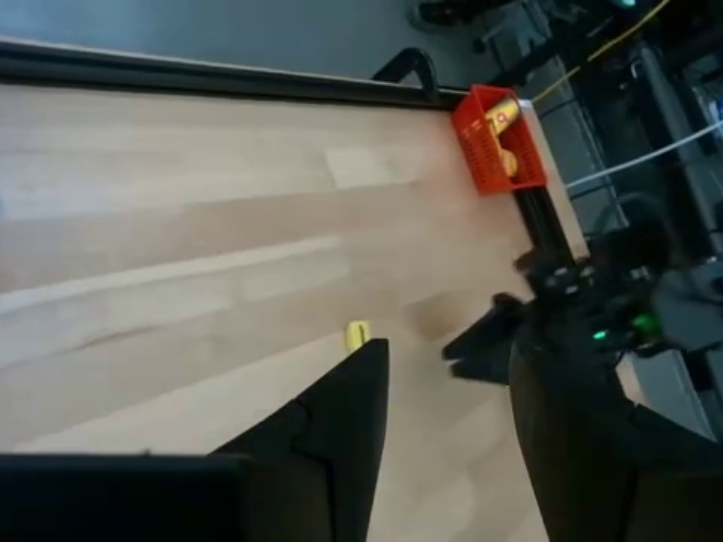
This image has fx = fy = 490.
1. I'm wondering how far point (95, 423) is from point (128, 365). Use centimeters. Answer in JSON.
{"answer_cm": 4.2}
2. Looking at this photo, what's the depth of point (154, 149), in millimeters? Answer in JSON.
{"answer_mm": 412}
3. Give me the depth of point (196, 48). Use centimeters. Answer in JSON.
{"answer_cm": 151.5}
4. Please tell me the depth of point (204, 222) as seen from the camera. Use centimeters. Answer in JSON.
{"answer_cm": 42.1}
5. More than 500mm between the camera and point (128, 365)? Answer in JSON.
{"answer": false}
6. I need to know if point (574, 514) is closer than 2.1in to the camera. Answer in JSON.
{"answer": false}
